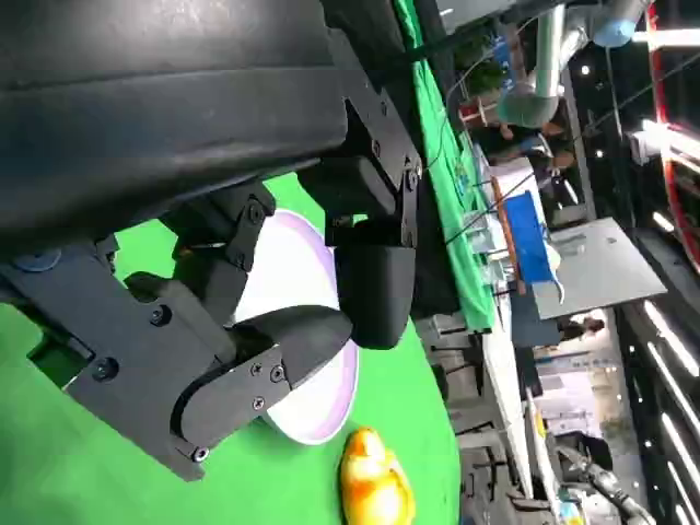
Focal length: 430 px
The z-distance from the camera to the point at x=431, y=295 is 105 centimetres.
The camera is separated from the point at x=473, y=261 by 100 centimetres.
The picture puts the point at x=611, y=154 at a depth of 539 centimetres.
